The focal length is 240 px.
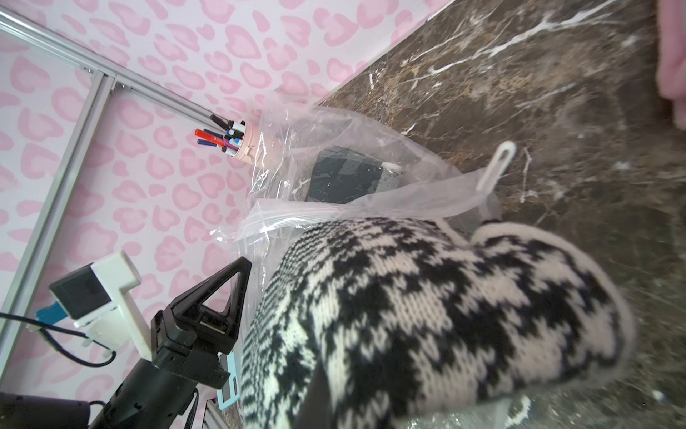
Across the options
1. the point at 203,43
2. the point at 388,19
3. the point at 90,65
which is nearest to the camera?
the point at 388,19

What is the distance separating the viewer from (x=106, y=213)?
56.5cm

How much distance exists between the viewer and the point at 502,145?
0.26 m

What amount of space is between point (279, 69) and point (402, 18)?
0.28m

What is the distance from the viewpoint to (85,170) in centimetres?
54.7

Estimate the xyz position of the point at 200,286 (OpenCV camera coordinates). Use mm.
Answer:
(-135, 65, 233)

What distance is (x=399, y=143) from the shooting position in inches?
14.42

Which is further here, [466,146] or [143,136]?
[143,136]

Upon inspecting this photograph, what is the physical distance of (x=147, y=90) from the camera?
617 mm

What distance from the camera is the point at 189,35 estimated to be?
498 mm

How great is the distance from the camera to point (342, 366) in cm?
6.4

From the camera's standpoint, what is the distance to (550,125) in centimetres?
23.6

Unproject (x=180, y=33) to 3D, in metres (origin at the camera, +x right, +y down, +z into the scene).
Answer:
(-0.328, -0.349, 0.493)

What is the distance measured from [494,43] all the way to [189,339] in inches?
17.44

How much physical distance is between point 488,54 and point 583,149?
0.16 meters

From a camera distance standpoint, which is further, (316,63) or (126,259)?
(316,63)

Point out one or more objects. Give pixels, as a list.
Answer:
- clear vacuum bag (370, 208)
- knit (426, 296)

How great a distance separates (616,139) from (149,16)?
72.6cm
